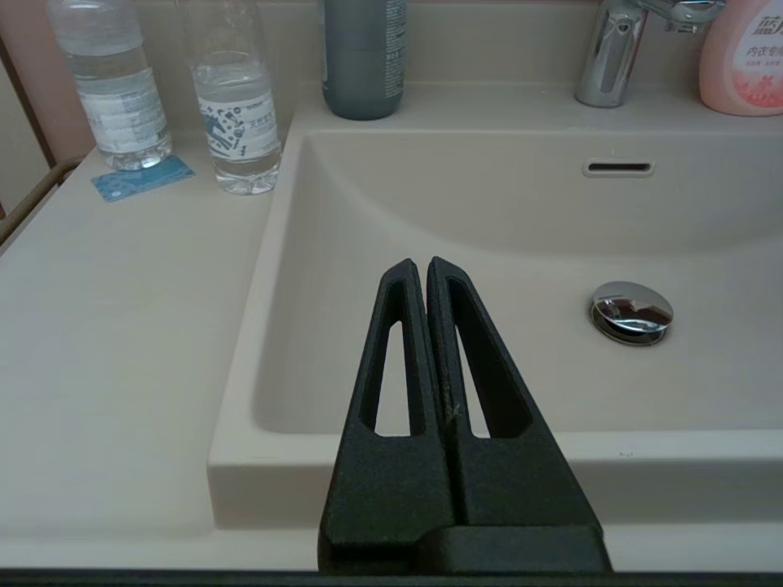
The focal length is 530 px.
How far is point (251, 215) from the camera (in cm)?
45.0
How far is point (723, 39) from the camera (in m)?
0.460
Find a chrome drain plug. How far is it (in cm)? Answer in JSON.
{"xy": [630, 311], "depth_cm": 44.9}
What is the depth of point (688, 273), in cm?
49.2
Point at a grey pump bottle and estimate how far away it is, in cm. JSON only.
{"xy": [369, 86], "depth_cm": 45.4}
